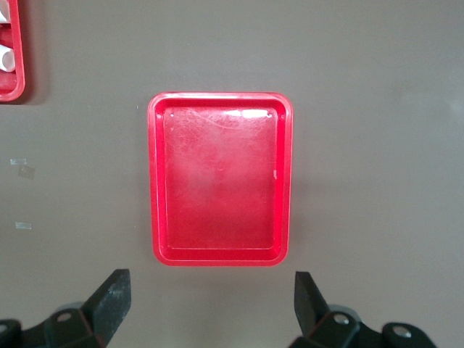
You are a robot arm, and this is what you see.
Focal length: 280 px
Counting only the direction the gripper points, the red tray near (220,146) is ahead of the jaw tips by 0.392 metres.
Going by the hand-eye camera, the hand must shift toward the red tray near (220,146) up.
